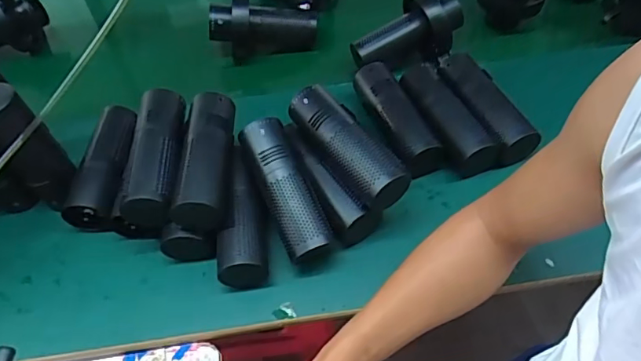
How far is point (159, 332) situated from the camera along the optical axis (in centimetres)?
54.0

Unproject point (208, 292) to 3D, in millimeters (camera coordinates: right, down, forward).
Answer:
(-123, 123, 562)

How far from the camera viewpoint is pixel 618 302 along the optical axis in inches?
12.88

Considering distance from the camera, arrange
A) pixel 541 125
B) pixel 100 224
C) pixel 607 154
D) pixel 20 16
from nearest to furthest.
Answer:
pixel 607 154 < pixel 100 224 < pixel 541 125 < pixel 20 16

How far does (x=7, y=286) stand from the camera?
0.580 m

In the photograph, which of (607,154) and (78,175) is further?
(78,175)

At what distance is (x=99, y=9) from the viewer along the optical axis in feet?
3.964

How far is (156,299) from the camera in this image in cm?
55.8

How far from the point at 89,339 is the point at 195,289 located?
121 millimetres

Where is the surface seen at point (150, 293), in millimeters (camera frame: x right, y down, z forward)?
(-187, 124, 562)

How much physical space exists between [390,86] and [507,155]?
171mm

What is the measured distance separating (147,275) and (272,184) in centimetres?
17.7

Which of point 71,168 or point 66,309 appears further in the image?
point 71,168

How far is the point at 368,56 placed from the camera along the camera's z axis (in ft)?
2.385

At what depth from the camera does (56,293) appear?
1.893ft

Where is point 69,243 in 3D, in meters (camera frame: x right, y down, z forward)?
(-0.298, 0.075, 0.607)

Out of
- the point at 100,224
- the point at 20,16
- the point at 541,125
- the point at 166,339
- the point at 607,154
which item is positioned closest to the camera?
the point at 607,154

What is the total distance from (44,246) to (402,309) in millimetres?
427

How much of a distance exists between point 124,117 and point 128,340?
280 millimetres

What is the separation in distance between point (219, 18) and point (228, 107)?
21.7 cm

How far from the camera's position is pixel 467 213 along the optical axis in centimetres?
51.4

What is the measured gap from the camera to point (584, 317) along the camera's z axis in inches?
16.09

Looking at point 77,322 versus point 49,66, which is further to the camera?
point 49,66
